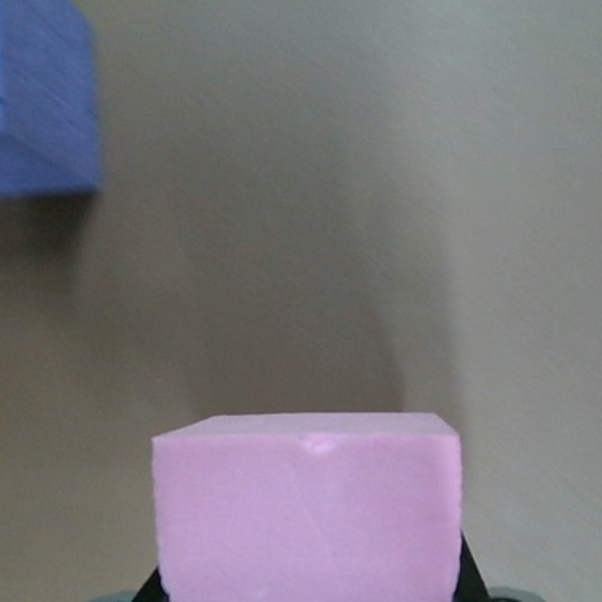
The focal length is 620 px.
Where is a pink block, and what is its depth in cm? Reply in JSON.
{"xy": [308, 527], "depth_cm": 11.4}
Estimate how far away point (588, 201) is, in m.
0.21
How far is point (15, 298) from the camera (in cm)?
22.1
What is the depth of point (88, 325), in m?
0.22
